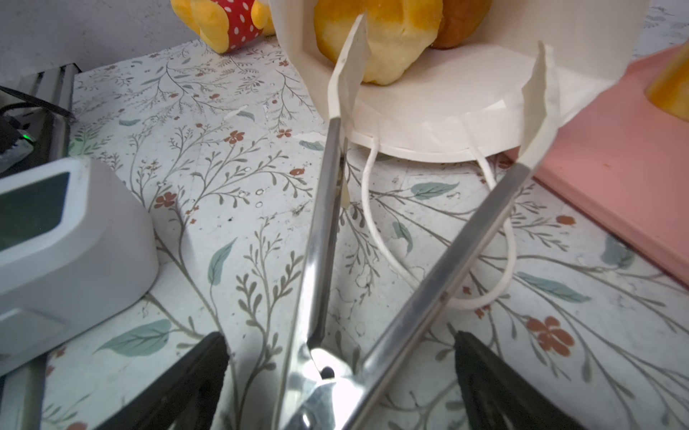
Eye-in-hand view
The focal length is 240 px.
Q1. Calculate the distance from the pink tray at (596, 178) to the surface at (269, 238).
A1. 20.4 cm

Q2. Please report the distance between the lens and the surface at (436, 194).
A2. 15.6 cm

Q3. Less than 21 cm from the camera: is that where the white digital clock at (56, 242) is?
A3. yep

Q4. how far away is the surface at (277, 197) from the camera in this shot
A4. 16.7 cm

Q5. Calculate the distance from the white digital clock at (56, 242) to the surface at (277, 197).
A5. 10.1 cm

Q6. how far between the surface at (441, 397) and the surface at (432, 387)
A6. 0.4 cm

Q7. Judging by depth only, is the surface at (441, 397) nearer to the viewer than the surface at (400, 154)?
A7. yep

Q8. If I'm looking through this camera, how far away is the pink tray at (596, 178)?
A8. 14.8 cm

